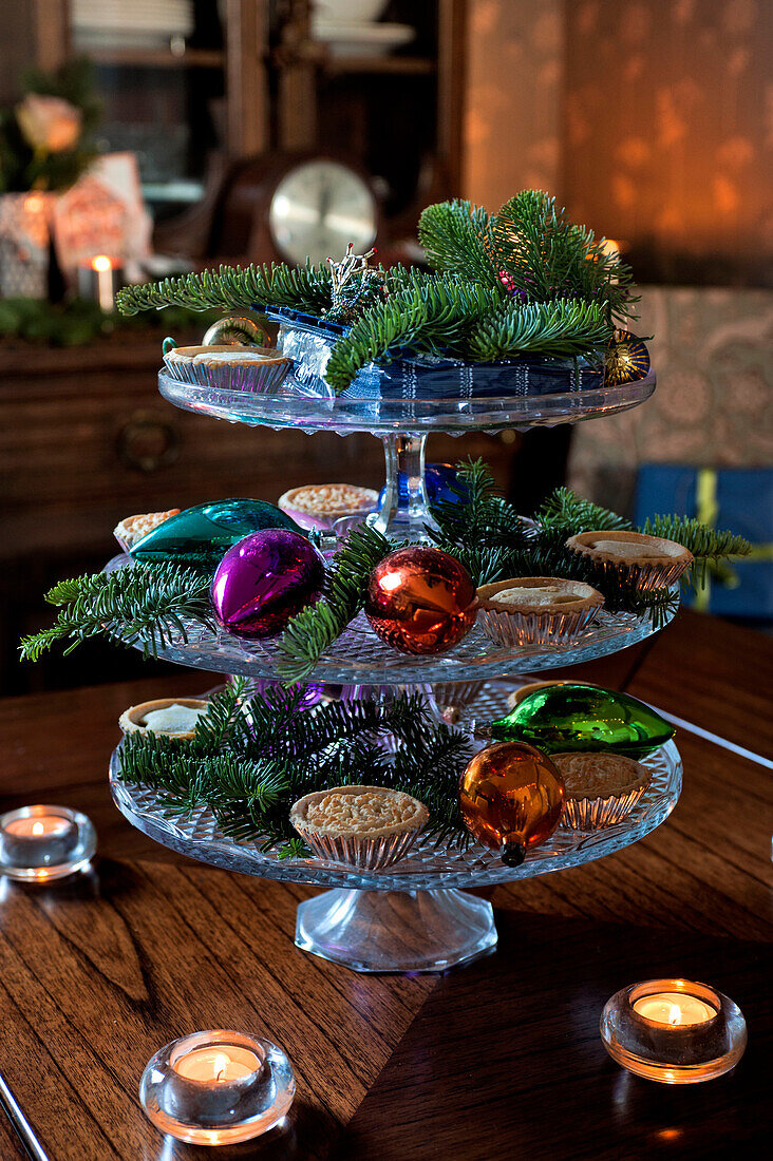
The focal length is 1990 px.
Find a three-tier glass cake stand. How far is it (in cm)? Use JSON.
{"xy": [361, 664], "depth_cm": 101.3}
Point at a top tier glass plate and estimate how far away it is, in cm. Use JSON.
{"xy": [402, 408], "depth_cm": 101.3}
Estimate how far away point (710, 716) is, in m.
1.45
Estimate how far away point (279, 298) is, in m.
1.14
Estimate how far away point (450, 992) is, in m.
1.08
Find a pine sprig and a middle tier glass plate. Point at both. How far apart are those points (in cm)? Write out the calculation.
Pine sprig: pixel (310, 763), depth ≈ 111.9 cm
Middle tier glass plate: pixel (391, 663), depth ≈ 101.6 cm
Difference in the image plane ≈ 7.5 cm
Depth difference = 111.9 - 101.6 = 10.3 cm
Straight-line distance = sqrt(difference in the image plane^2 + depth difference^2) = sqrt(7.5^2 + 10.3^2) = 12.7 cm
